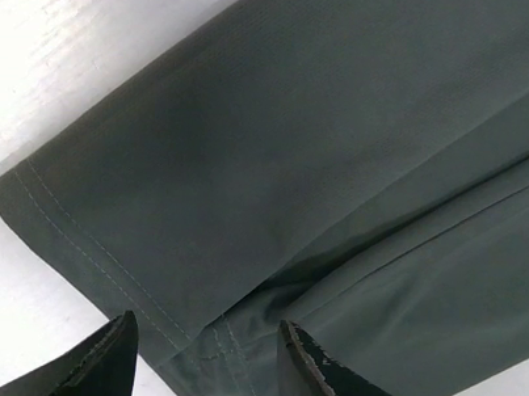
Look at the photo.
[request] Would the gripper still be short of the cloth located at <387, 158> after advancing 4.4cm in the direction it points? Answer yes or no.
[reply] Yes
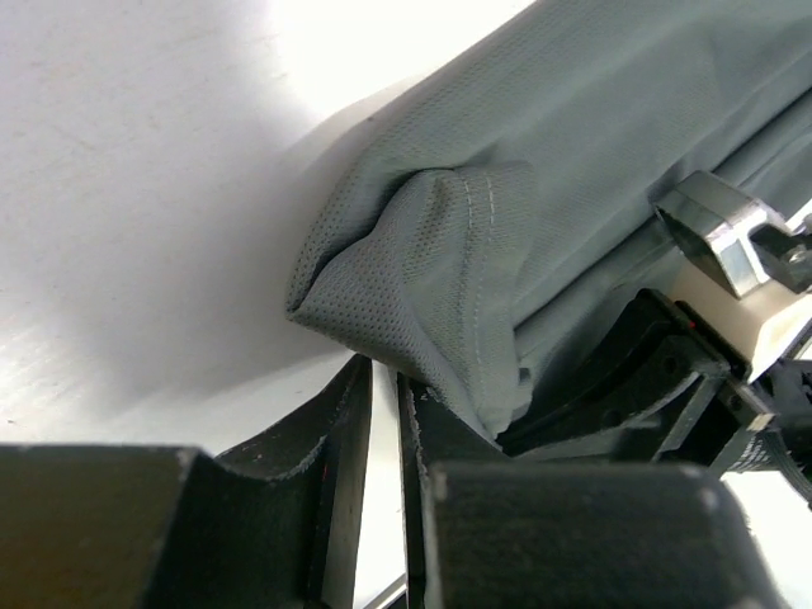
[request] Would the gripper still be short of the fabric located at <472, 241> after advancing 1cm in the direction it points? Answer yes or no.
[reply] Yes
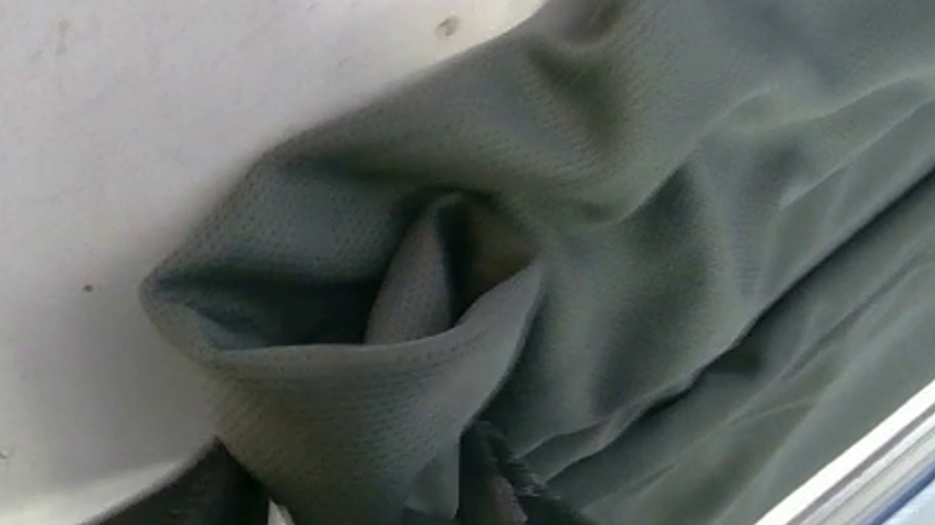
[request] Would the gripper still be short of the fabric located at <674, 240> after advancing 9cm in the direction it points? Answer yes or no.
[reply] No
